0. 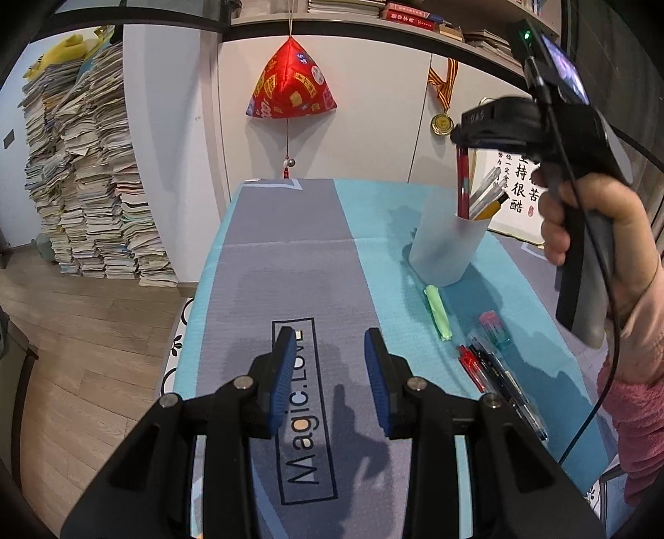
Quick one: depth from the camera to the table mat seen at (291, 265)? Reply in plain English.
The depth is 284 millimeters.
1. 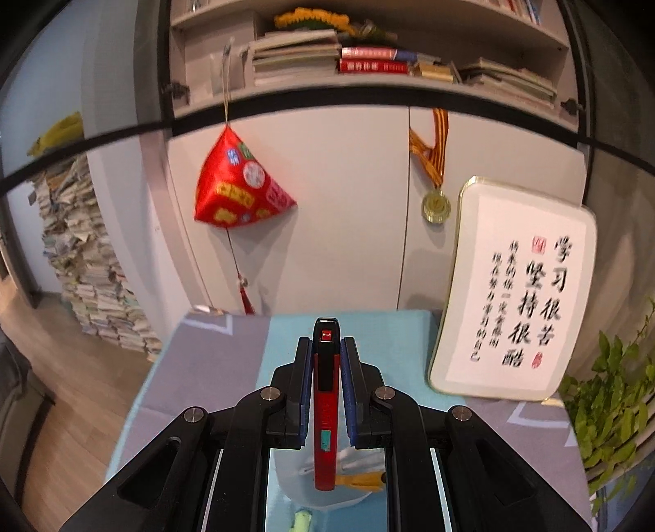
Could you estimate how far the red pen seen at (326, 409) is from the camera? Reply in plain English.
Close to 117 millimeters.
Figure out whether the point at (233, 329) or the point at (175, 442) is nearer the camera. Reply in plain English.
Should be the point at (175, 442).
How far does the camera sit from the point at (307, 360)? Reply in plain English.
I'd say 99 millimeters.
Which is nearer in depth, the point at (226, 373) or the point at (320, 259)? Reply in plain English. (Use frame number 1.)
The point at (226, 373) is nearer.
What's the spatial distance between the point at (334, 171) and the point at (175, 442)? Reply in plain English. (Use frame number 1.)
Close to 482 millimeters.
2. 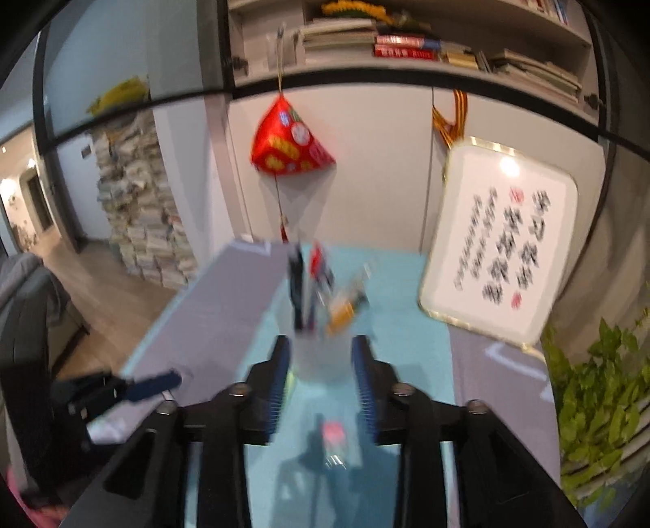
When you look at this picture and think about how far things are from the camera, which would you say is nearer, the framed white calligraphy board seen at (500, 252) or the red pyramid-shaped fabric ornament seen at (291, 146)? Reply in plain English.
The framed white calligraphy board, by the look of it.
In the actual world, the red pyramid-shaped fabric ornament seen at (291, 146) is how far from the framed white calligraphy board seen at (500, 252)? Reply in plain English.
About 425 millimeters.
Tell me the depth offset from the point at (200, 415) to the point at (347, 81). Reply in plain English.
Around 377 millimeters, I think.
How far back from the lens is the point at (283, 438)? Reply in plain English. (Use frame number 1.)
Roughly 64 millimeters.
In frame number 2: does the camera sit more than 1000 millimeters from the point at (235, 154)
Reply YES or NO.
NO
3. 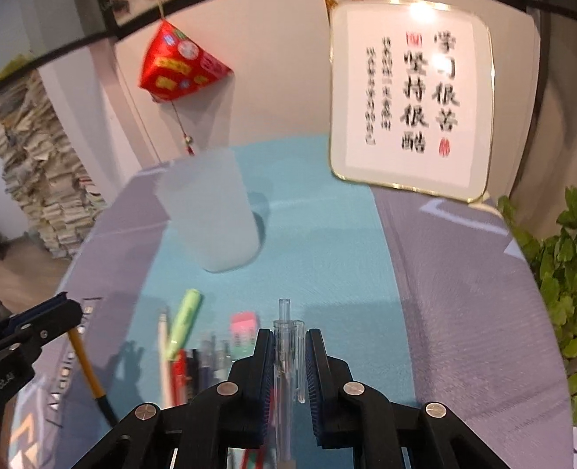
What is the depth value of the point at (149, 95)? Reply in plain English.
That's 573 millimeters.
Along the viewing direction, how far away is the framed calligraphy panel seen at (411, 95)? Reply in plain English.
Its depth is about 252 millimeters.
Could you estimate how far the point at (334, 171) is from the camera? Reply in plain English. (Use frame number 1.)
About 456 millimeters from the camera.
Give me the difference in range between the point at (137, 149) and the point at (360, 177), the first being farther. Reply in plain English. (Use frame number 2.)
Just about 140 millimeters.
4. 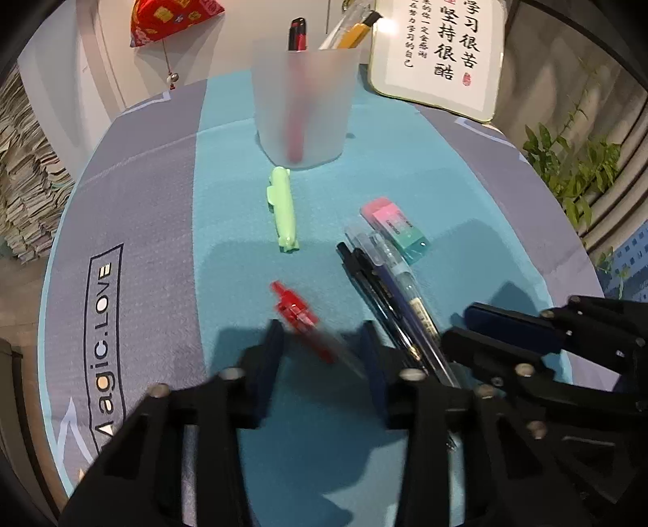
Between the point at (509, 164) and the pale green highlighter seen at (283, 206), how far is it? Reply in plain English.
About 276 millimeters apart.
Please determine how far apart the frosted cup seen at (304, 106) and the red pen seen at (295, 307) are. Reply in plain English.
approx 123 millimeters
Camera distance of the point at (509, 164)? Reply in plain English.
224 millimeters from the camera.
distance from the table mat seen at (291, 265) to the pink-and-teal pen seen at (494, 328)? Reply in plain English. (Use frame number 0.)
roughly 236 millimeters
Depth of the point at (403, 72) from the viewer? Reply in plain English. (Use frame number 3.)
The depth is 246 millimeters.
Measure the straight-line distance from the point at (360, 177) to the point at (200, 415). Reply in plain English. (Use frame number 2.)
Roughly 599 millimeters in a straight line.
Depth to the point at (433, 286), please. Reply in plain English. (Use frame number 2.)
313 millimeters.
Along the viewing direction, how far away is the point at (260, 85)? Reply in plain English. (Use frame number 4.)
Approximately 125 millimeters.
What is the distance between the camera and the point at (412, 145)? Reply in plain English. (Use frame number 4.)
Its depth is about 211 millimeters.
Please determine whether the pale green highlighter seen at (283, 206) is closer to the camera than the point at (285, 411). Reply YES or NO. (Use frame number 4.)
NO
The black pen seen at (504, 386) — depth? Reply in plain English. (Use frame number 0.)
The camera is 179 millimeters from the black pen seen at (504, 386).
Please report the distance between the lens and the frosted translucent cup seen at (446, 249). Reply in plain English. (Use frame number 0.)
Roughly 242 millimeters from the viewpoint.
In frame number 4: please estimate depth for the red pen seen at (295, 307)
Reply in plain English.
130 millimeters, roughly.
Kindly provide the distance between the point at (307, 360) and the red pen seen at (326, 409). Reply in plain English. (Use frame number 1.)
About 38 millimeters, straight-line.
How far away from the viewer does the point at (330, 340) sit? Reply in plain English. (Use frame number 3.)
Depth: 186 millimeters.
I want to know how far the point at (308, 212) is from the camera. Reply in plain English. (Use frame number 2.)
Its depth is about 678 millimeters.
